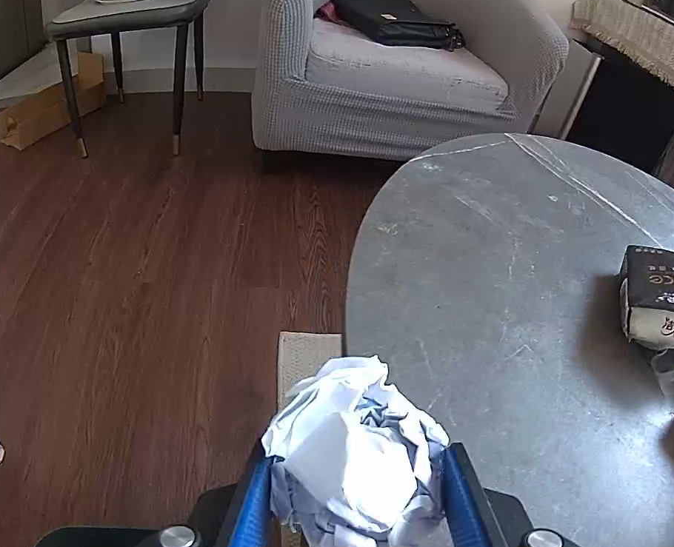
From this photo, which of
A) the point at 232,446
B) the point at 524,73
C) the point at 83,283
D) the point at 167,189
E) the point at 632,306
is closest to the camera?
the point at 632,306

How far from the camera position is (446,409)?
0.16m

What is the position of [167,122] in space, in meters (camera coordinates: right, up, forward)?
(-0.547, 0.501, 1.351)

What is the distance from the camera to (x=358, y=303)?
19.1 centimetres

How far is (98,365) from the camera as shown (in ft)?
2.34

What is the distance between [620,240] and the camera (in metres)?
0.27

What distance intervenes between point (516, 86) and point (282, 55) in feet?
1.80

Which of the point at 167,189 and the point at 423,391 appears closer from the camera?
the point at 423,391

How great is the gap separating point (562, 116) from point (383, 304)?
156.2 cm

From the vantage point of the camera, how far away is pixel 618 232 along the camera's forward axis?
277mm

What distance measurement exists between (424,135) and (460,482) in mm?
1046

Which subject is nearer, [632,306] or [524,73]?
[632,306]

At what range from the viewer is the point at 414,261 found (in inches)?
8.46

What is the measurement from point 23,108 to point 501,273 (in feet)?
5.47

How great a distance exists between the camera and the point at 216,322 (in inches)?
32.07

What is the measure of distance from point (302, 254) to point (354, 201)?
24.7cm

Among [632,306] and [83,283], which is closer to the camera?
[632,306]

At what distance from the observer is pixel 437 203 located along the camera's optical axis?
0.25 meters

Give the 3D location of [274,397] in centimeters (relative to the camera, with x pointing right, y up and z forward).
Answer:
(-10.4, -20.2, 72.2)

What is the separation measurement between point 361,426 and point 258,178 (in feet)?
3.66

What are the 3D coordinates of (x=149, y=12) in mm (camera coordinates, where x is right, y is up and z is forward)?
(-459, 657, 918)

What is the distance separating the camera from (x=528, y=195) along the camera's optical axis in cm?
28.2

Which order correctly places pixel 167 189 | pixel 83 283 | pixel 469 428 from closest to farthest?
pixel 469 428
pixel 83 283
pixel 167 189
